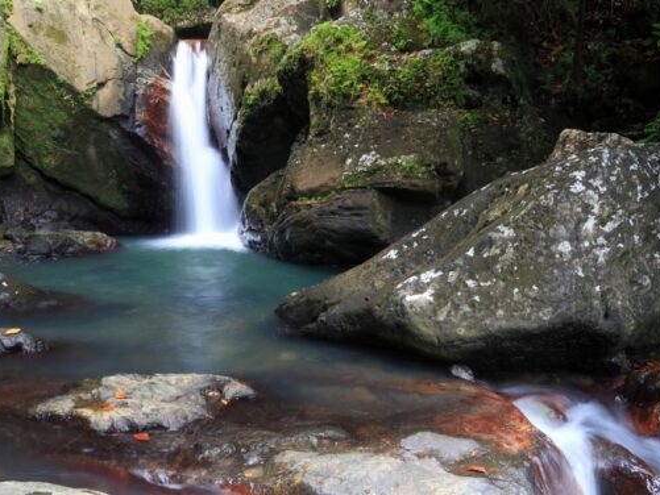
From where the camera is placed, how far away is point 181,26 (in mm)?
16601

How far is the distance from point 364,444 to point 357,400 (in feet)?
2.46

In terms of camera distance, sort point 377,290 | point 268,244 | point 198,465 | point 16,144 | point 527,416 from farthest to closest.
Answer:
point 16,144, point 268,244, point 377,290, point 527,416, point 198,465

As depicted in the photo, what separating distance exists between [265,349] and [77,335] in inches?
73.6

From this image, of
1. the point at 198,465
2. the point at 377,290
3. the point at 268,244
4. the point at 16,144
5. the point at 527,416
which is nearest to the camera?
the point at 198,465

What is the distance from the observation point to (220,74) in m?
13.6

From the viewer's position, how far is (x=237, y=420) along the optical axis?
13.0 feet

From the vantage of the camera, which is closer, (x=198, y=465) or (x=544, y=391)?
(x=198, y=465)

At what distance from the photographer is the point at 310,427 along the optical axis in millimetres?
3837

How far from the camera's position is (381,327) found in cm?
525

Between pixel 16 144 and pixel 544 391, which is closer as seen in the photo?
pixel 544 391

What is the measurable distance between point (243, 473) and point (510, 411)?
1.82m

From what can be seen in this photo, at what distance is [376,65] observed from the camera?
955 cm

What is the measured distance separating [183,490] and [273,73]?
9.37 m

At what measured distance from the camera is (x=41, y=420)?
12.6 feet

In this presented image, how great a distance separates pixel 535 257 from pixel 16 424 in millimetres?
3783

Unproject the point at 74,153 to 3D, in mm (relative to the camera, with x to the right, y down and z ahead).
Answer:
(-5496, -2026, 13546)

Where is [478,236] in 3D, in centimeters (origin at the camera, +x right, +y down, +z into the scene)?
(123, -9, 525)

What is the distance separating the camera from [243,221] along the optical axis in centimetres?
1198

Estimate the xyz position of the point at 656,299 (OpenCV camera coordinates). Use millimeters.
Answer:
(2567, 409, 5019)

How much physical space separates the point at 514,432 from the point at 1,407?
325cm

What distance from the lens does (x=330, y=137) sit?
9509mm

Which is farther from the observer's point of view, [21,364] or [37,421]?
[21,364]
